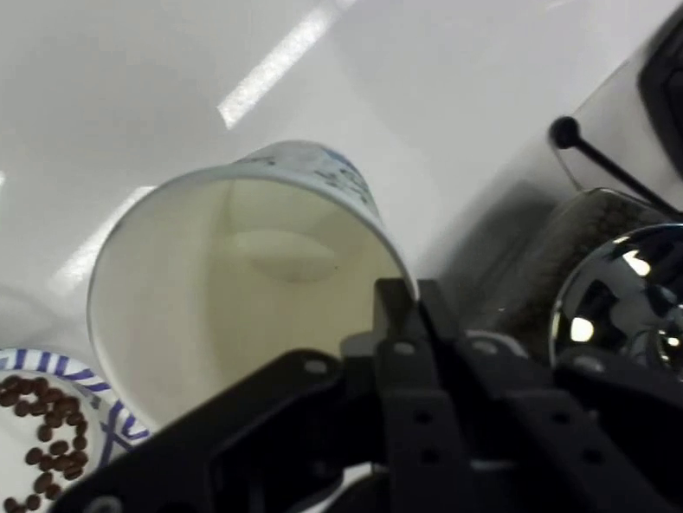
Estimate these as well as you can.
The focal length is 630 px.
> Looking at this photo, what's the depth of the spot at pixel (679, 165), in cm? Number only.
48.3
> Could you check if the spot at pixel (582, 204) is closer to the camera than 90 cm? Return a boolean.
true
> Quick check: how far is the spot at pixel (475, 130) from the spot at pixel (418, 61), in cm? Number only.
6.1
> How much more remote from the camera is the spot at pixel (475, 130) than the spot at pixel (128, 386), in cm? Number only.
23.8
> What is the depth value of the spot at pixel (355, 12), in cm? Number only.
35.0
